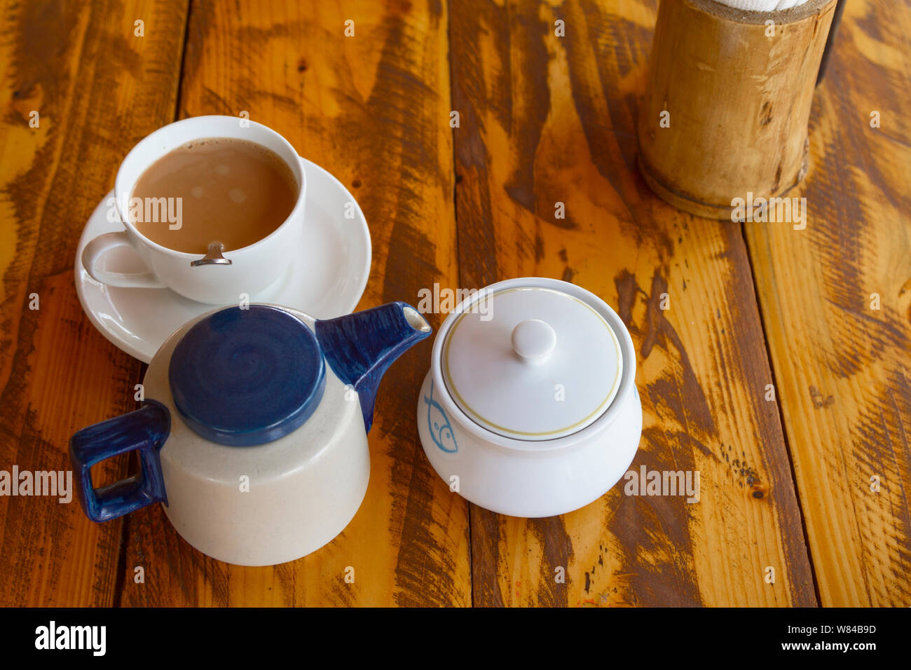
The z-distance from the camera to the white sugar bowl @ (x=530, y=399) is 58.5 centimeters.
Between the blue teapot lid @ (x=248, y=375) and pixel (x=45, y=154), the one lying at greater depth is pixel (x=45, y=154).
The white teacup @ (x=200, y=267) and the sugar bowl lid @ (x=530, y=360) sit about 17.0 centimeters from each other.
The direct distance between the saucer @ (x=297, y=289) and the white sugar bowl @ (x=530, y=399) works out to 16.4 centimeters.
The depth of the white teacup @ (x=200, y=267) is 63.4 centimeters.
